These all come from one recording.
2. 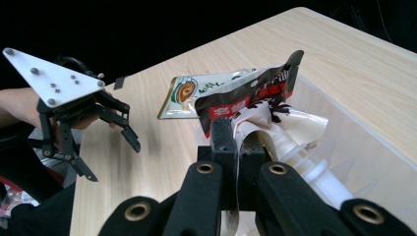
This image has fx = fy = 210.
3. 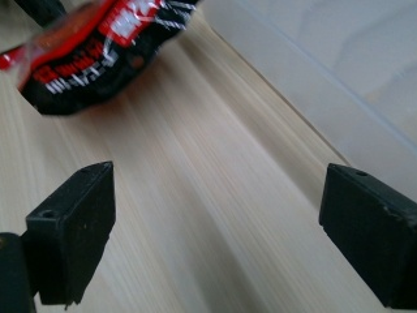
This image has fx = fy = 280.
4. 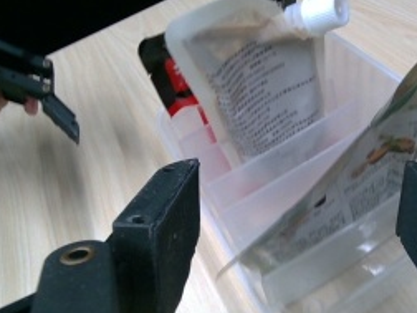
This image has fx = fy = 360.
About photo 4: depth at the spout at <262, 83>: 0.22 meters
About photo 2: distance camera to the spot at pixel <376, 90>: 0.33 meters
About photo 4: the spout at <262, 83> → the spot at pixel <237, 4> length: 0.05 meters
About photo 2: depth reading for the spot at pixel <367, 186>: 0.21 meters
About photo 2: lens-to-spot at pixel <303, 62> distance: 0.41 meters
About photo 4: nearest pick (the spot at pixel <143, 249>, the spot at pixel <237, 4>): The spot at pixel <143, 249>
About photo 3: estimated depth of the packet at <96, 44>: 0.16 meters
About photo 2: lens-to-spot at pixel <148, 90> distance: 0.47 meters
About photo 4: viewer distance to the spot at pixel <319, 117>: 0.25 meters
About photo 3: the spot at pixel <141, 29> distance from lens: 0.16 meters
